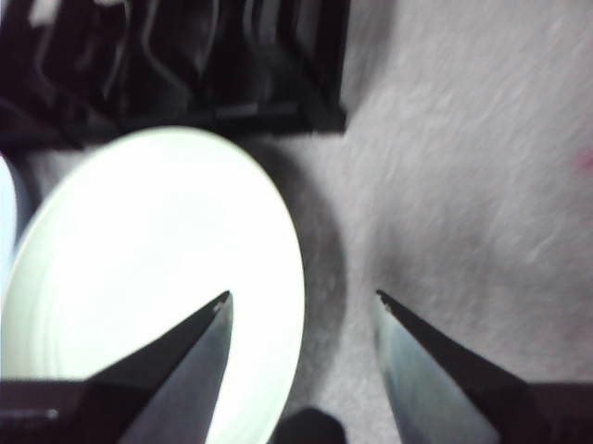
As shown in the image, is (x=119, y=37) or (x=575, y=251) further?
(x=119, y=37)

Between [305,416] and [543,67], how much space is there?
0.632 feet

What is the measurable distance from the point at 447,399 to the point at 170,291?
0.190 metres

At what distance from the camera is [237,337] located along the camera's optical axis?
21.5 cm

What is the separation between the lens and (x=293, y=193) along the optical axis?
227 millimetres

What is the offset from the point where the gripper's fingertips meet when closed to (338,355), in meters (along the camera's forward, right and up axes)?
(0.058, 0.016, -0.036)

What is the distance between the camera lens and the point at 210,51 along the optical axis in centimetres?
24.5

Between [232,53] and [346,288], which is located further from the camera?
[232,53]

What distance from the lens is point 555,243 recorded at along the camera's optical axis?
0.170 m

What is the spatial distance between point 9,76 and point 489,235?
288 millimetres

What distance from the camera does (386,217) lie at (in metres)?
0.202

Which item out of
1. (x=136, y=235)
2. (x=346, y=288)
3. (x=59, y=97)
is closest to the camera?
(x=346, y=288)

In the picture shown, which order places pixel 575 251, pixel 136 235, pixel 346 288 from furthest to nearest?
pixel 136 235 > pixel 346 288 > pixel 575 251

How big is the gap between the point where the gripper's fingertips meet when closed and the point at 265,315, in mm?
84

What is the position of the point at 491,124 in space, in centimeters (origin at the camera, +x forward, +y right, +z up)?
(19.4, 8.7, 4.5)

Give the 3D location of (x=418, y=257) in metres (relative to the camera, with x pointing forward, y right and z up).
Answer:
(0.190, 0.052, -0.017)

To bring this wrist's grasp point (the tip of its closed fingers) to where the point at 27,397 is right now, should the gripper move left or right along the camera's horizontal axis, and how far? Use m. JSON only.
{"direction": "left", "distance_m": 0.036}

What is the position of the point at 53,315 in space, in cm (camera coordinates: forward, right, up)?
(25.8, -15.4, -5.9)

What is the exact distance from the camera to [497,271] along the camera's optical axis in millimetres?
176

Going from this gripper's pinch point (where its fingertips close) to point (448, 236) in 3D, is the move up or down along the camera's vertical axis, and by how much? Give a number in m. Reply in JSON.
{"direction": "up", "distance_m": 0.019}

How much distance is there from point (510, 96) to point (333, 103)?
0.270ft

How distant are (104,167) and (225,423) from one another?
6.65 inches

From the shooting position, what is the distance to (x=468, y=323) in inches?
6.88

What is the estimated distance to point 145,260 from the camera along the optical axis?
256 millimetres

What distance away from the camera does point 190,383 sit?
0.092 metres

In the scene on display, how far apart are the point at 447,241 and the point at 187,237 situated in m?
0.147

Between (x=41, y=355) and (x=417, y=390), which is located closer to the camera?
(x=417, y=390)
